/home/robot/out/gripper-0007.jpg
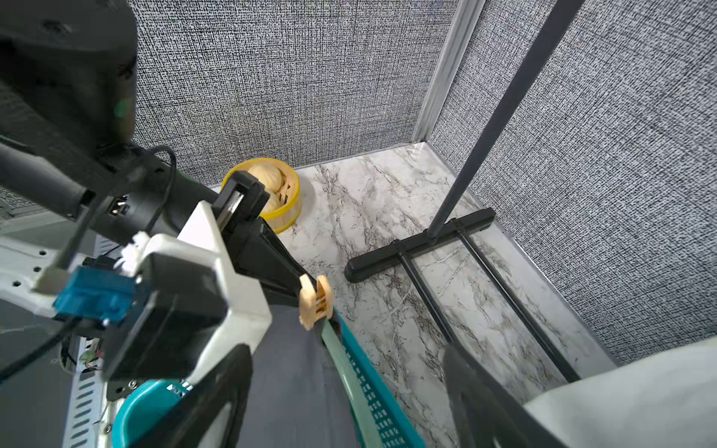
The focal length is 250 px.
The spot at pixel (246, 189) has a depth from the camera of 15.9 cm.
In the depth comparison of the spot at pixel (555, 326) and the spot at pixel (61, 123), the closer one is the spot at pixel (61, 123).
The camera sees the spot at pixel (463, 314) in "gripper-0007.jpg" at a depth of 49.2 cm.
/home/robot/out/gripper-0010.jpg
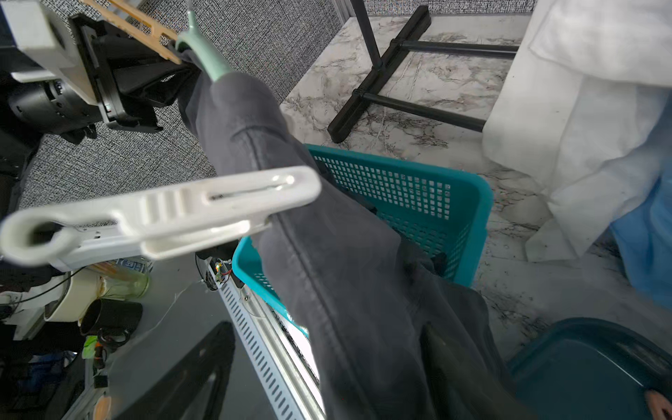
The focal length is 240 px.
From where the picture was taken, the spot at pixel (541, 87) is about 31.4 cm away.
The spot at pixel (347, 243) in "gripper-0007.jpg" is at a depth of 55.8 cm.
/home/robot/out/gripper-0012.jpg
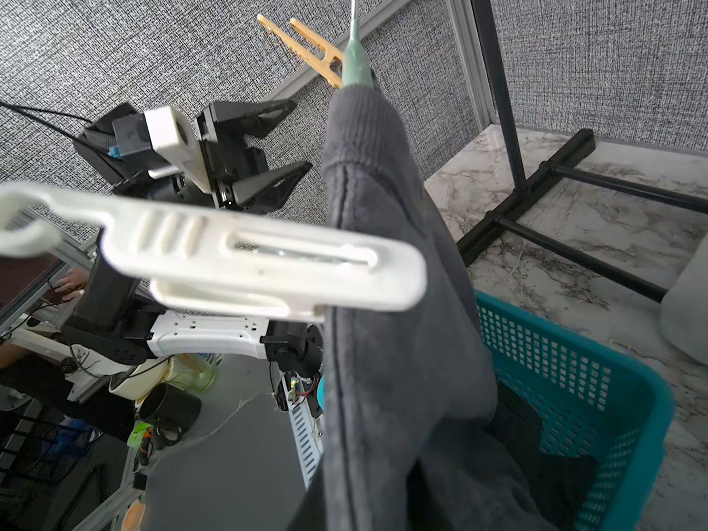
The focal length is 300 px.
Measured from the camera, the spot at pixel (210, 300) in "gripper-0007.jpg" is 8.9 cm away.
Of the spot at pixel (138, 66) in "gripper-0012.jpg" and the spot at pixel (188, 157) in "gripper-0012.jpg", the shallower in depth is the spot at pixel (188, 157) in "gripper-0012.jpg".
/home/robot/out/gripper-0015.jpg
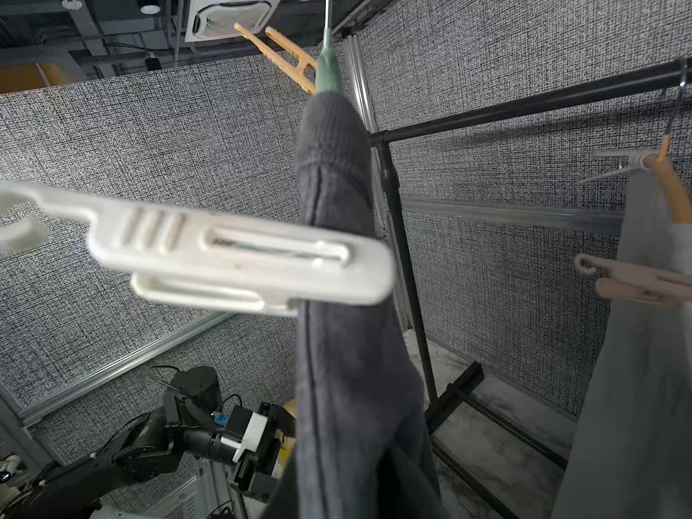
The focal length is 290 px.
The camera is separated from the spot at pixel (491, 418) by 74.8 cm.
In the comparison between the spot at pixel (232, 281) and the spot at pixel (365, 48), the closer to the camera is the spot at pixel (232, 281).
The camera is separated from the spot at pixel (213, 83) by 68.1 cm.
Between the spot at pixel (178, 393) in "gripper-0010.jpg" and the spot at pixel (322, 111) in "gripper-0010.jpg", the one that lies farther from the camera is the spot at pixel (322, 111) in "gripper-0010.jpg".
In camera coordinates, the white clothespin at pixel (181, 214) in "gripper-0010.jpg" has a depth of 6.6 cm.
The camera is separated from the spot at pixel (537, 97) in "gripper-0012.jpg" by 71.8 cm.
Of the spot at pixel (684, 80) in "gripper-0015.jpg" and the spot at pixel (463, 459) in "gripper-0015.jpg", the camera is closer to the spot at pixel (684, 80) in "gripper-0015.jpg".
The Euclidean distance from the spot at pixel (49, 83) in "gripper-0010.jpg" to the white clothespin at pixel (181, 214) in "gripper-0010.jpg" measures 32.7 cm.
